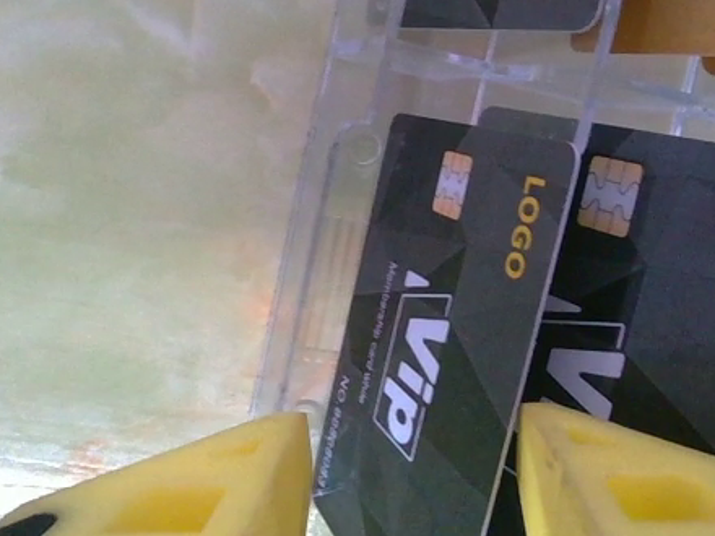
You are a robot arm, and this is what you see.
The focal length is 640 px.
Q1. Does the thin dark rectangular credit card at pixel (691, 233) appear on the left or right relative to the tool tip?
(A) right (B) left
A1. A

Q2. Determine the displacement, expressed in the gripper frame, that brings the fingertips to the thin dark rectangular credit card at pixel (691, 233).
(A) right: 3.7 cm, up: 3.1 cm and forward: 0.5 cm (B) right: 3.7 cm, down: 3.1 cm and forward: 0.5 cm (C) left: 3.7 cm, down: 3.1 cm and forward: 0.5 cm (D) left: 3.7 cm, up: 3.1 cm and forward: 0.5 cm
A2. A

